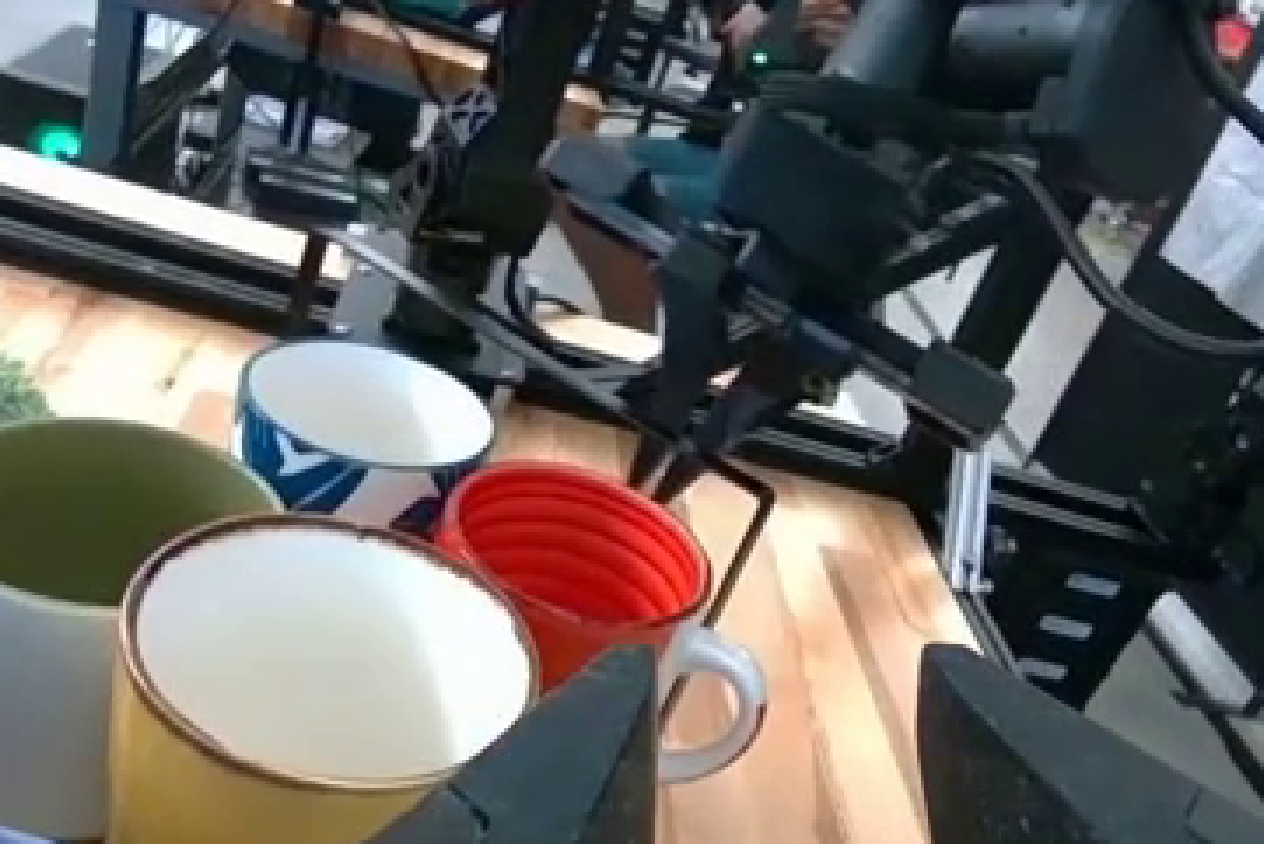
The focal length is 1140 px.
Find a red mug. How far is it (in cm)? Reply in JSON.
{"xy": [596, 562], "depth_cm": 38.1}
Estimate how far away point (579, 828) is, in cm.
6.8
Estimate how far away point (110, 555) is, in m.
0.341
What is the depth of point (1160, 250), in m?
2.898
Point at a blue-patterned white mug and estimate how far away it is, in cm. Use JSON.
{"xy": [362, 432], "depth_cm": 37.4}
